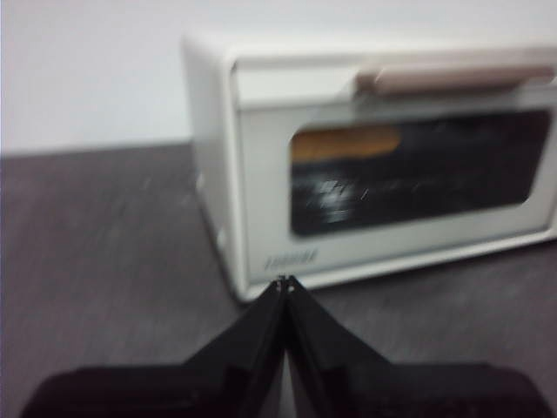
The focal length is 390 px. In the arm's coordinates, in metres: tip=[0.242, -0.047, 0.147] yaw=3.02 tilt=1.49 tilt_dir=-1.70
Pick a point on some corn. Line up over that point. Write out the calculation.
Corn: at (345, 142)
Where the gripper would land: below the picture
Offset right in the picture: about 0.040 m
Offset up in the picture: about 0.153 m
Picture right, in the arm's axes = (cos(yaw), sin(yaw)) = (cos(3.02), sin(3.02)) = (-0.993, 0.121)
Picture up, in the arm's axes = (-sin(yaw), cos(yaw)) = (-0.121, -0.993)
Move = offset right * picture right + offset up * picture up = 0.040 * (-0.993, 0.121) + 0.153 * (-0.121, -0.993) = (-0.058, -0.147) m
Goal = tip + move = (0.242, -0.047) + (-0.058, -0.147) = (0.184, -0.194) m
Distance to move = sqrt((-0.058)^2 + (-0.147)^2) = 0.158 m
Lined up already (within 0.02 m)? 0.158 >= 0.02, so no
